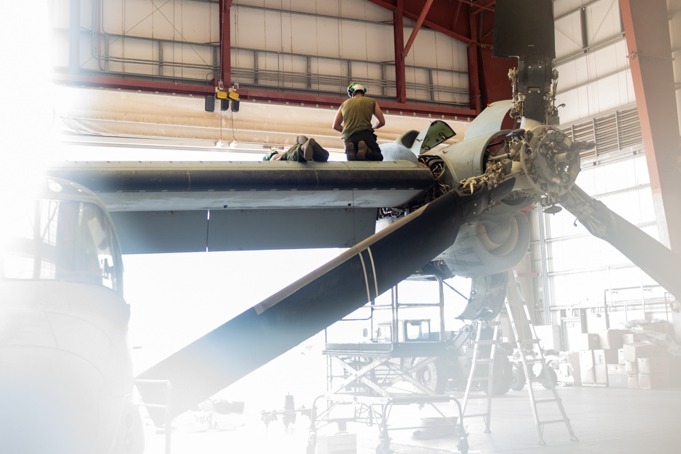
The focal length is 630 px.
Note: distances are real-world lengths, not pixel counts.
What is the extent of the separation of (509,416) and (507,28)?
29.6 feet

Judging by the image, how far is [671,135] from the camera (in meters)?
14.9

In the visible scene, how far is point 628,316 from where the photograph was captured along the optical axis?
82.7ft

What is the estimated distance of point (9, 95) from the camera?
12953mm

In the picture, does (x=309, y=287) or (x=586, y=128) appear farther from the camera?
(x=586, y=128)

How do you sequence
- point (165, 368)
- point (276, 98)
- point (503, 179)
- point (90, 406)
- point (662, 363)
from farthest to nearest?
point (276, 98)
point (662, 363)
point (503, 179)
point (165, 368)
point (90, 406)

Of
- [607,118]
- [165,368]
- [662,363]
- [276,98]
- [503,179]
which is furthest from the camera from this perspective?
[607,118]

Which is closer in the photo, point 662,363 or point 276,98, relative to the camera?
point 662,363

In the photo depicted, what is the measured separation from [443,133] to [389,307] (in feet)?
10.3

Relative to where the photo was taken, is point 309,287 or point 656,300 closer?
point 309,287

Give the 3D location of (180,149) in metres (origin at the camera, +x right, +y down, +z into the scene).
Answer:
(-5.28, -2.57, 20.72)

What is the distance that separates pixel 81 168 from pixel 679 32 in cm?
2387

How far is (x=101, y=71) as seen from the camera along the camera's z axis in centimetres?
2084

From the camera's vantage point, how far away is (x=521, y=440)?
31.1 ft

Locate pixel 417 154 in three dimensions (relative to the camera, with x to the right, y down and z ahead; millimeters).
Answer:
(874, -824, 7148)

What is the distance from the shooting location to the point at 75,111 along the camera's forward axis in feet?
59.9

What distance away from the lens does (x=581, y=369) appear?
21.1 metres

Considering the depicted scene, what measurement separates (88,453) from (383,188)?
396cm

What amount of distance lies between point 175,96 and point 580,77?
1744 centimetres

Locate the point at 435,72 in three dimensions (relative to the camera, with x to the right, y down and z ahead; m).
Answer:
(4.01, -6.53, 26.45)

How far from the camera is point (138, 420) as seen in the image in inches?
155

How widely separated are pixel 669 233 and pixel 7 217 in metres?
14.0

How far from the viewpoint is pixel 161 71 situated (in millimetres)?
21844
